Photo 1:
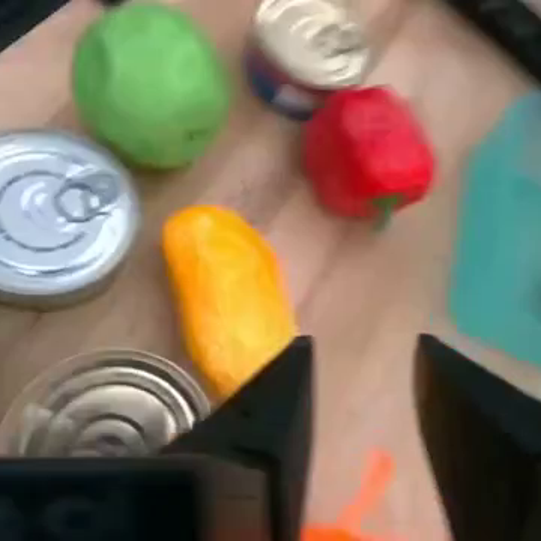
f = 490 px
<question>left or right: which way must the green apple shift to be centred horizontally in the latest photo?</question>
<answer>right</answer>
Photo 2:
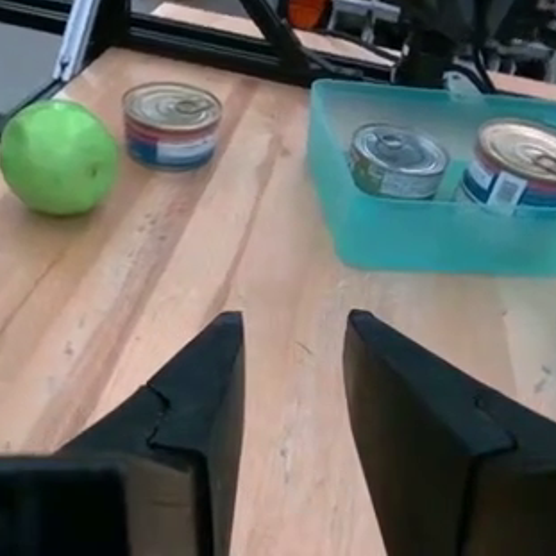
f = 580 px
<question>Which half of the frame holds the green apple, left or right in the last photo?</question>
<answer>left</answer>
